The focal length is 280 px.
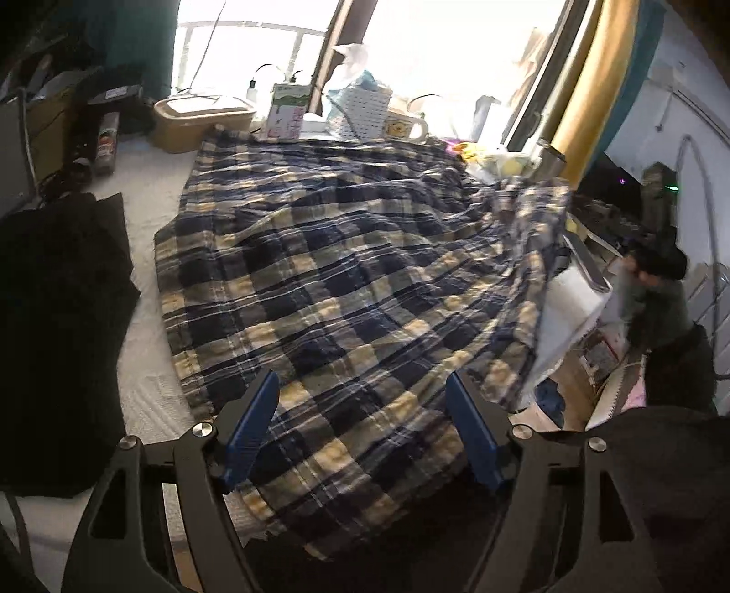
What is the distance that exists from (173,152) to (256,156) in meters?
0.13

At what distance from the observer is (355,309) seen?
18.7 cm

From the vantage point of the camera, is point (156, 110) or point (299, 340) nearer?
point (299, 340)

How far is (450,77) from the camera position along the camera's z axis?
1679 millimetres

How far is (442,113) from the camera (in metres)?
1.97

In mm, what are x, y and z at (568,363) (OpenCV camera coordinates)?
(1267, 371, 1320)

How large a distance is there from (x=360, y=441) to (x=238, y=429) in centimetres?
7.5

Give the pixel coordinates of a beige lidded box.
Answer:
(201, 121)

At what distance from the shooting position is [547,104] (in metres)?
0.69

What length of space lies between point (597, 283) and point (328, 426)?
50.1cm

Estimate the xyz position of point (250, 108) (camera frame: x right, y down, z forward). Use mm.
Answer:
(-174, -305, 338)

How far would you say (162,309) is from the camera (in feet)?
0.45

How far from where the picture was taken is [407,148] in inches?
17.22

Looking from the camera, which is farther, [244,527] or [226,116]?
[226,116]

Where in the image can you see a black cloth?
(59,319)

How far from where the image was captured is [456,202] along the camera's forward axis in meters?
0.35

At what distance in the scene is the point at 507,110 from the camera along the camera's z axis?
4.333 ft

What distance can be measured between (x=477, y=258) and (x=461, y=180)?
0.618 feet

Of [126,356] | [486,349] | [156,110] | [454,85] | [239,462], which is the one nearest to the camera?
[239,462]
